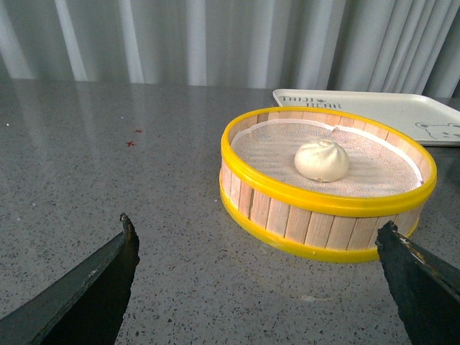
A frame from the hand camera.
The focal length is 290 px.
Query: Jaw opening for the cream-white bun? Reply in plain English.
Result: The cream-white bun: about 2.3 inches.
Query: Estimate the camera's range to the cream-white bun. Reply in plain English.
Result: It's about 11.9 inches away.
